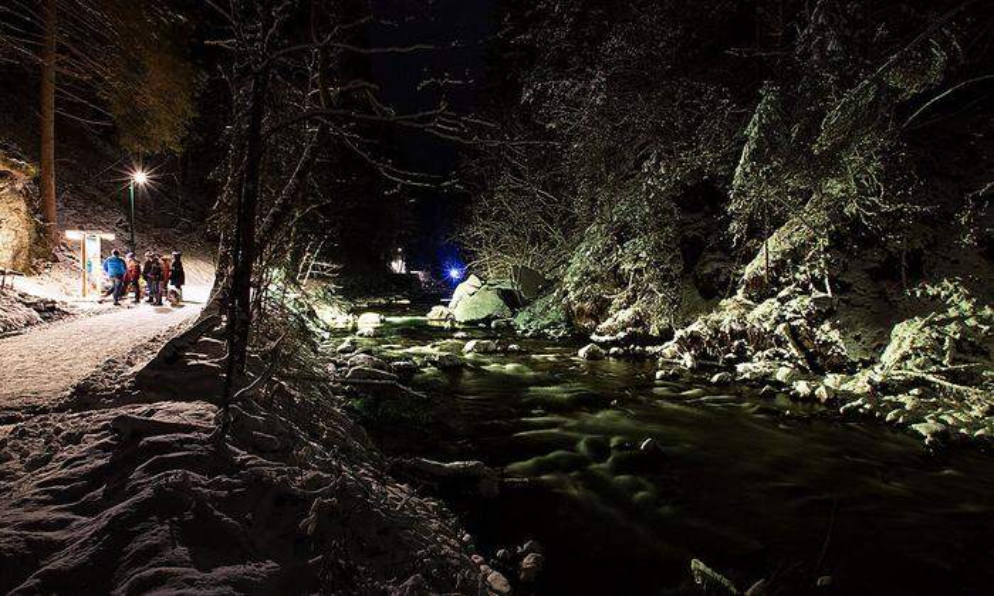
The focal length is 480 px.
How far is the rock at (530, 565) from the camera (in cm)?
391.2
